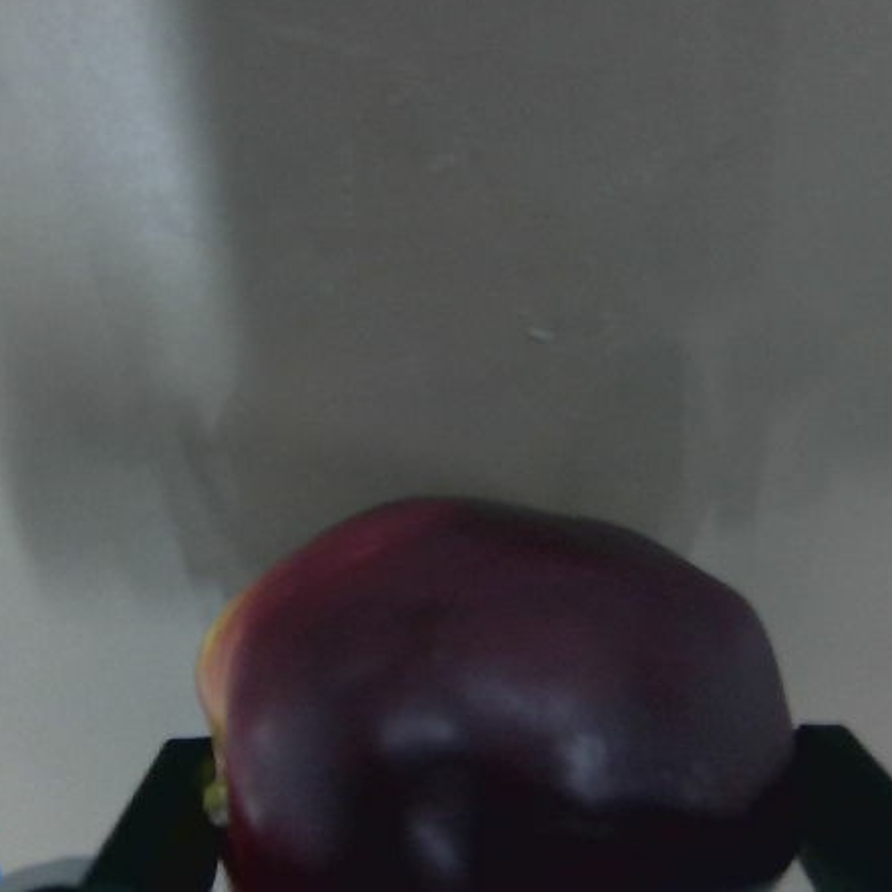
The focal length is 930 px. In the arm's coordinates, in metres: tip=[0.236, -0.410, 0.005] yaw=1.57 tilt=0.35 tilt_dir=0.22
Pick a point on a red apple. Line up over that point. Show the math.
Red apple: pixel (468, 695)
Spot straight below the gripper: (490, 707)
Gap right in the image ~ -0.008 m
Gap up in the image ~ 0.034 m
Image right, in the arm's axes = (cos(yaw), sin(yaw)) = (cos(1.57), sin(1.57)) = (0.001, 1.000)
Image up, in the arm's axes = (-sin(yaw), cos(yaw)) = (-1.000, 0.001)
Move = gap right * image right + gap up * image up = -0.008 * (0.001, 1.000) + 0.034 * (-1.000, 0.001) = (-0.034, -0.008) m
Goal = tip + move = (0.236, -0.410) + (-0.034, -0.008) = (0.202, -0.418) m
Distance to move = sqrt((-0.034)**2 + (-0.008)**2) = 0.035 m
Lined up to begin with (within 0.02 m)? 0.035 >= 0.02, so no
